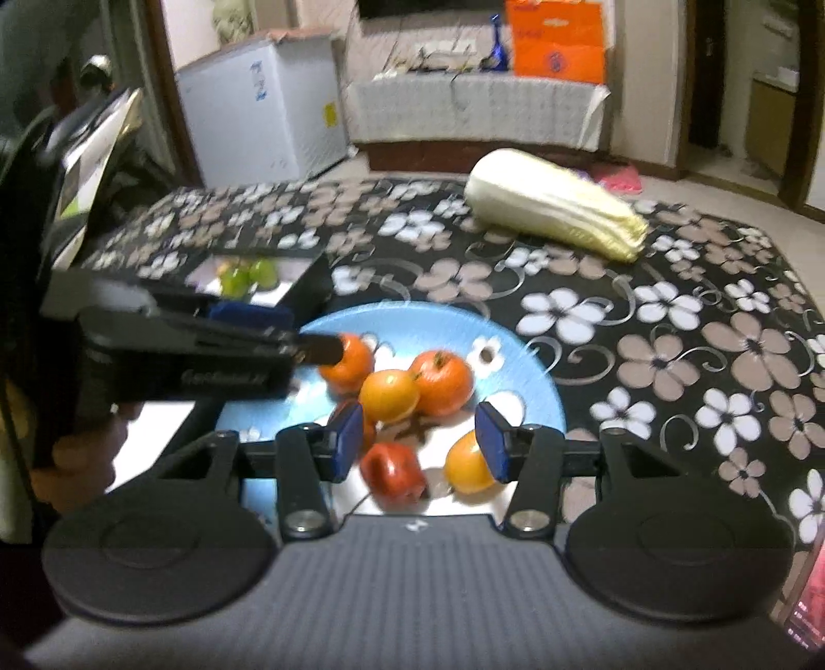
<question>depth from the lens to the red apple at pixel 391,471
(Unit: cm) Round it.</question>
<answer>approx. 18cm</answer>
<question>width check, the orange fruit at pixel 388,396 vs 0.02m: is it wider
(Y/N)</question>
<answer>Y</answer>
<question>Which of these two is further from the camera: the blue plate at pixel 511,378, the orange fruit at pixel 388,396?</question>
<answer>the blue plate</answer>
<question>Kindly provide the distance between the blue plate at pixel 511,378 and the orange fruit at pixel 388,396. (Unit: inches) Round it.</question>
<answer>approx. 3in</answer>
